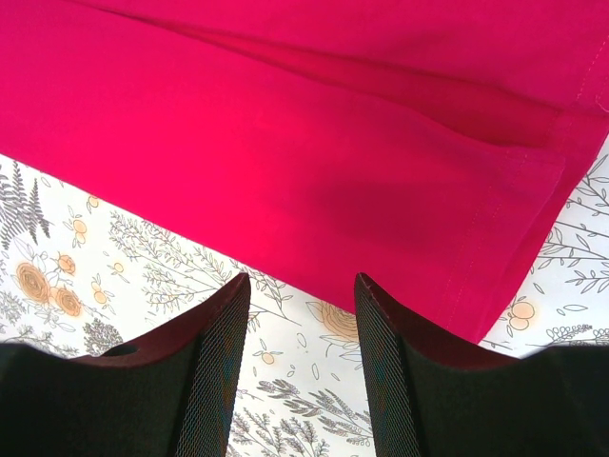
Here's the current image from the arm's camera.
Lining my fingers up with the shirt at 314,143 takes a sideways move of 0.6 centimeters to the right.
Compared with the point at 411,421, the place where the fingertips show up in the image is higher.
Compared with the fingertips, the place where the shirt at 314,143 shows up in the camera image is higher.
